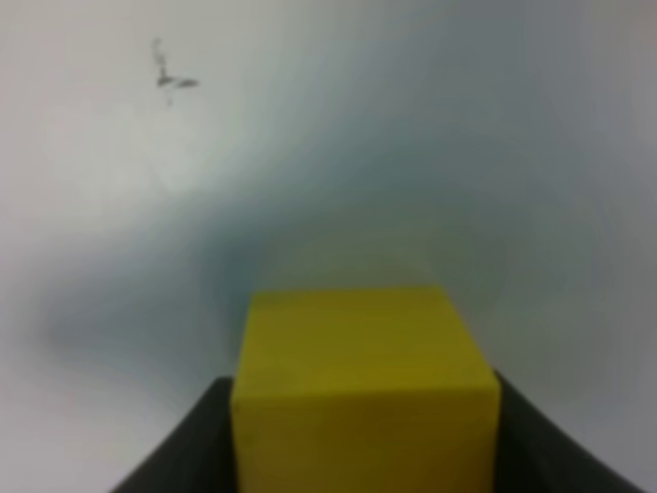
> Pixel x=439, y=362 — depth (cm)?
roughly 11.3 centimeters
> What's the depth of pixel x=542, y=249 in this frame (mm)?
roughly 136 millimeters
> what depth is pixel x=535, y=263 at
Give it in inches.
roughly 5.4 inches
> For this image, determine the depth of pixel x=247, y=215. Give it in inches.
roughly 5.2 inches
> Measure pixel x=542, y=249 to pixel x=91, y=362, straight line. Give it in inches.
roughly 4.1 inches
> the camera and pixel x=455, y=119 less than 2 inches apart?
nope
